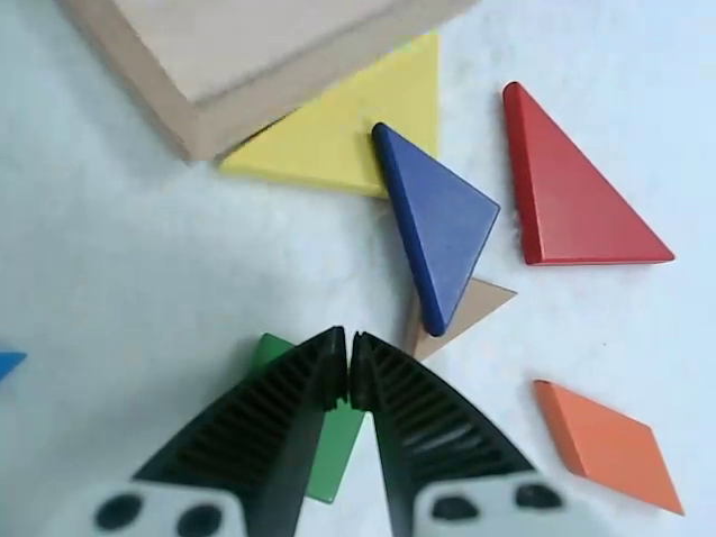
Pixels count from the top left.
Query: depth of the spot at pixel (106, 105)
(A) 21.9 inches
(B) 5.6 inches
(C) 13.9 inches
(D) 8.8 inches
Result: (B) 5.6 inches
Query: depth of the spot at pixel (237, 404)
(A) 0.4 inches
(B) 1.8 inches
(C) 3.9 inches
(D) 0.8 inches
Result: (C) 3.9 inches
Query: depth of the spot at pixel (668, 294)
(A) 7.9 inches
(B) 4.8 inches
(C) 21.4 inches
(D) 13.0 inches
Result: (A) 7.9 inches
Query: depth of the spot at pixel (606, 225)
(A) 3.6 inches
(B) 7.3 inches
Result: (B) 7.3 inches
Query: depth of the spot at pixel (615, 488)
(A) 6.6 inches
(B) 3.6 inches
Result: (A) 6.6 inches
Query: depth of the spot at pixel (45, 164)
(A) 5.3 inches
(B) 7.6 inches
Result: (A) 5.3 inches
